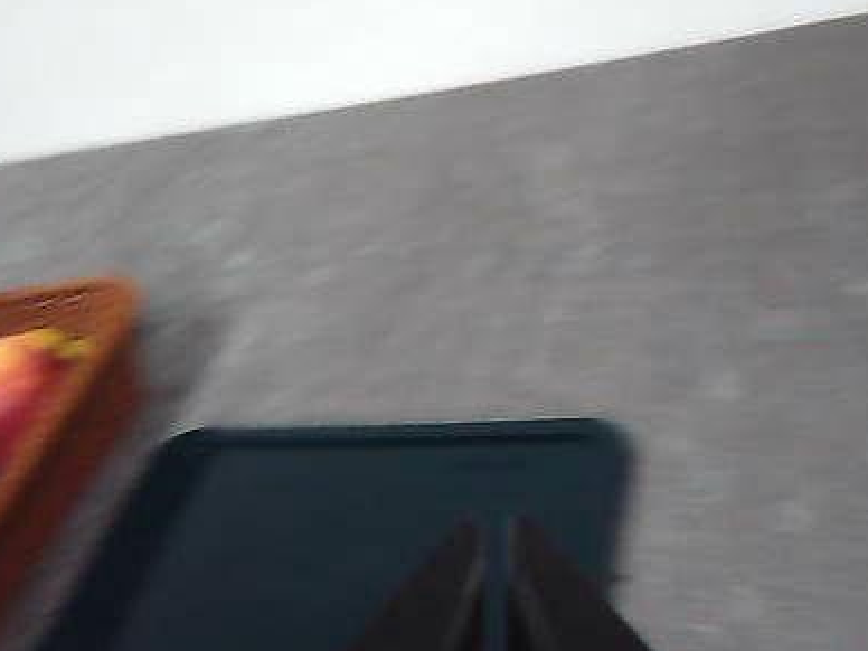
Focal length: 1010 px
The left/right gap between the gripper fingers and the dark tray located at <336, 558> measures 2.7 inches to the left.
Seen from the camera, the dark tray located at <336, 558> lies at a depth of 18.0 inches.
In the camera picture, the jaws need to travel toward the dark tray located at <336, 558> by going down.
